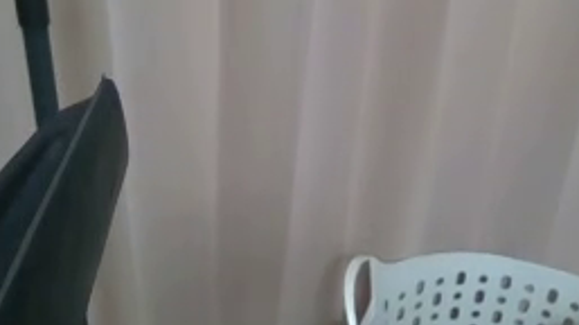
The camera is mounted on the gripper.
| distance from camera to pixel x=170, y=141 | 1007 millimetres |
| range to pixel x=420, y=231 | 1041 millimetres |
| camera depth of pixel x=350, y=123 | 960 millimetres |
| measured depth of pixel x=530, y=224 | 1040 millimetres |
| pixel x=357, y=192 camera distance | 1042 millimetres |
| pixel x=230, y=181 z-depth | 1060 millimetres |
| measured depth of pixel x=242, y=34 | 923 millimetres |
